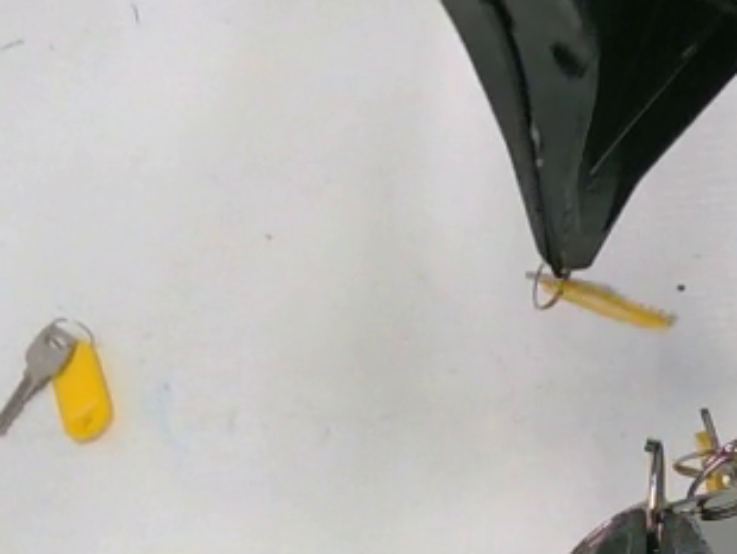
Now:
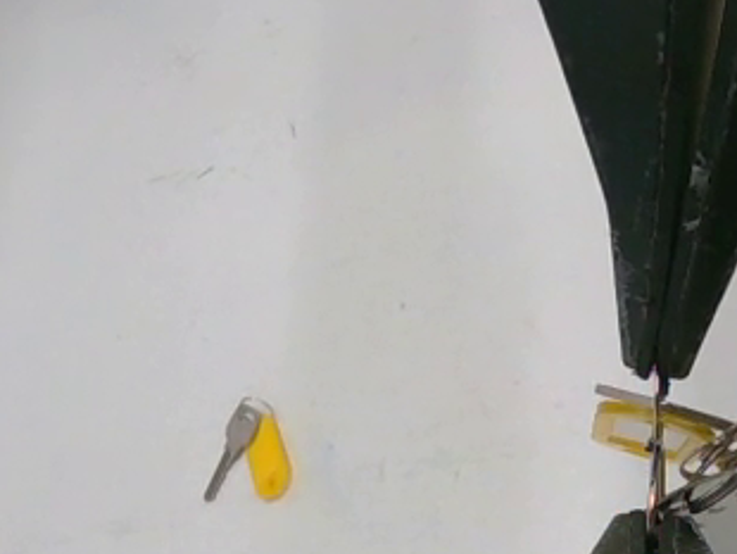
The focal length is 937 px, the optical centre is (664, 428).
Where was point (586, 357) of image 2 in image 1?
[488, 321]
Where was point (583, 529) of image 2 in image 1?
[473, 504]
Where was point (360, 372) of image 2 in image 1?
[209, 305]
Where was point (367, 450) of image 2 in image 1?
[214, 395]
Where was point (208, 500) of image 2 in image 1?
out of view
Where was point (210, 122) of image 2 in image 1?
out of view
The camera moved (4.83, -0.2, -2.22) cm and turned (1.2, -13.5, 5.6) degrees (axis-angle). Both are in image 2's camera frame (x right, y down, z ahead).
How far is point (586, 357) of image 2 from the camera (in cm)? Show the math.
In image 1: (488, 321)
Lens distortion: small
Without the rotation = (488, 321) rotated by (-1.2, 13.5, -5.6) degrees = (702, 349)
Parallax in x = 702 - 586 = 116 px
Pixels from centre = 702 - 664 = 38 px
Depth = (focal length * move right - pixels from centre * move ahead) / parallax = (937 * 4.83 - 38 * (-2.22)) / 116 = (4525.71 - (-84.36)) / 116 = 4610.07 / 116 = 39.7 cm
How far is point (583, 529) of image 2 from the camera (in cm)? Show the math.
In image 1: (473, 504)
Lens distortion: small
Without the rotation = (473, 504) rotated by (-1.2, 13.5, -5.6) degrees = (705, 530)
Parallax in x = 705 - 583 = 122 px
Pixels from centre = 705 - 664 = 41 px
Depth = (focal length * move right - pixels from centre * move ahead) / parallax = (937 * 4.83 - 41 * (-2.22)) / 122 = (4525.71 - (-91.02)) / 122 = 4616.73 / 122 = 37.8 cm
